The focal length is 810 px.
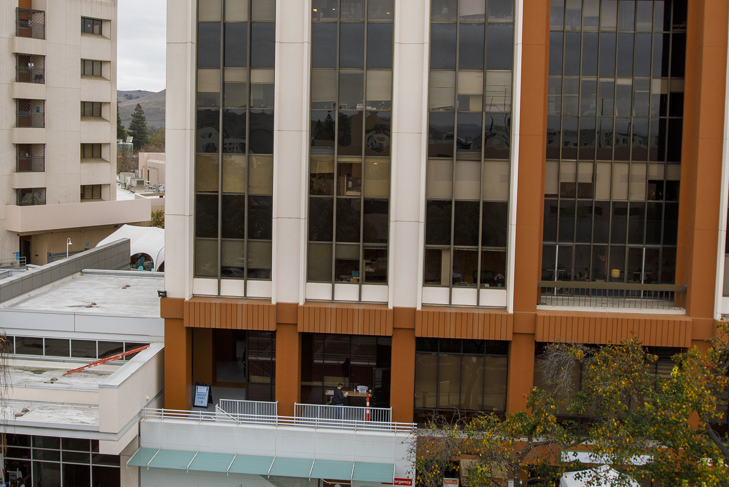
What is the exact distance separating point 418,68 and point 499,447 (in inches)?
560

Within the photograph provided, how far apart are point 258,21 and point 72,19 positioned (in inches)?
1349

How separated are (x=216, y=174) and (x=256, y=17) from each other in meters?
6.36

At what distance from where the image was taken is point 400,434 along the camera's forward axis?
97.4 ft

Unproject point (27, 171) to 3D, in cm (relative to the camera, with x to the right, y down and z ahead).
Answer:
(-2577, -552, 5872)

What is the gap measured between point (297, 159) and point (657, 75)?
15.1 metres

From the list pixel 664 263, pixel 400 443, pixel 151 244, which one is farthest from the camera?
pixel 151 244

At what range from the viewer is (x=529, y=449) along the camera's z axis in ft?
86.6

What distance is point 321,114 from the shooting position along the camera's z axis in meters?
31.3

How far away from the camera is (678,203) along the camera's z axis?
1345 inches

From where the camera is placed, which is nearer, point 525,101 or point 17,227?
point 525,101

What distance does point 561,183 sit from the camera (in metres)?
34.7

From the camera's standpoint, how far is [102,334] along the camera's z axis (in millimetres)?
33730

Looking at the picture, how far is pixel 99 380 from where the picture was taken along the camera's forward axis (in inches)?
1215

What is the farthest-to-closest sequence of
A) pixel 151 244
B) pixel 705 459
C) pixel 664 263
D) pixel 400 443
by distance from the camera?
pixel 151 244 → pixel 664 263 → pixel 400 443 → pixel 705 459

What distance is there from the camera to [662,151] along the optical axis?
3457 cm

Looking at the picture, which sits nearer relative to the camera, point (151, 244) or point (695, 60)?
point (695, 60)

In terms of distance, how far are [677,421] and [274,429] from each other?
13224mm

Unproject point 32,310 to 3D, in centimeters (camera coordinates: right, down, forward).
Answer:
(-1464, 291, 3405)

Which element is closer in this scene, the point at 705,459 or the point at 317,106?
the point at 705,459

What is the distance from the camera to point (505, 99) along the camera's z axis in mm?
31156

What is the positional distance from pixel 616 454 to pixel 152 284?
26.0 m

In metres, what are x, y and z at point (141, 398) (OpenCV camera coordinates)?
(-8.53, 5.82, 29.95)
